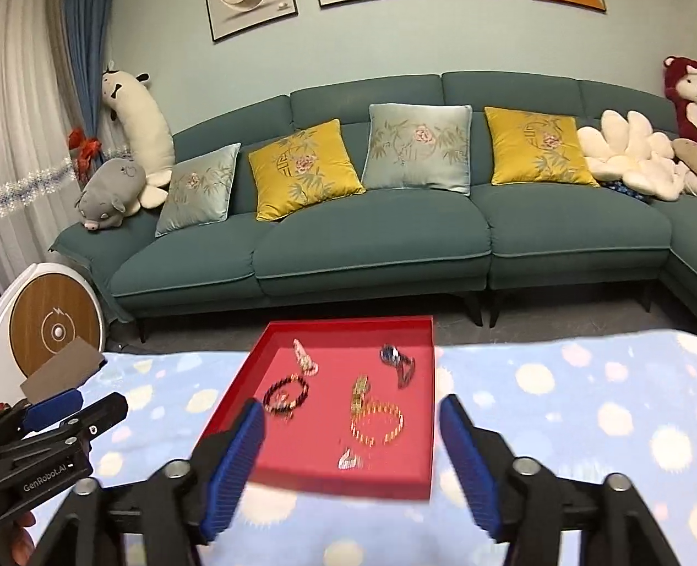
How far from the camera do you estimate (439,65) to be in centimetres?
134.1

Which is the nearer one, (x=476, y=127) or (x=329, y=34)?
(x=476, y=127)

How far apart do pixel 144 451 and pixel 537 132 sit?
58.82 inches

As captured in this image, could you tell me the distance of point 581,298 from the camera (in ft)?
3.577

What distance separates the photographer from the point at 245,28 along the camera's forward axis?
1.374 meters

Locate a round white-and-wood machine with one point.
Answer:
[55,329]

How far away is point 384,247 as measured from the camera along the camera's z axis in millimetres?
935

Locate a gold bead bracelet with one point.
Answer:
[377, 422]

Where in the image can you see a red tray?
(234, 405)

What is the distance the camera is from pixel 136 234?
134.6 centimetres

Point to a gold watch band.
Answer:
[359, 391]

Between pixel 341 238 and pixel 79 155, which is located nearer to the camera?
pixel 341 238

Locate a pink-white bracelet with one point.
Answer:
(304, 355)

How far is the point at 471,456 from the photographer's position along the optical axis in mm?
80

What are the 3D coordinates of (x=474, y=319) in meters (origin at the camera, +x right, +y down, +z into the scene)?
(0.431, 0.119, 1.097)

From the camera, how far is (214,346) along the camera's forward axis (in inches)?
49.66

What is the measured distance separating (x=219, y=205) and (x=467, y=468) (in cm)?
143.7

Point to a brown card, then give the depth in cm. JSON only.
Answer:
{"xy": [63, 375], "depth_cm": 50.6}

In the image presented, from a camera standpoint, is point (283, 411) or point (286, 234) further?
point (286, 234)

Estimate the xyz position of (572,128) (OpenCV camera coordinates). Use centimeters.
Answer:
(94.1, -68.0, 109.9)

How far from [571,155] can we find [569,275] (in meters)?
0.540

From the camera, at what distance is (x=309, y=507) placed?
0.274 m

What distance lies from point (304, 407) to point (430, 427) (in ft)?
0.519
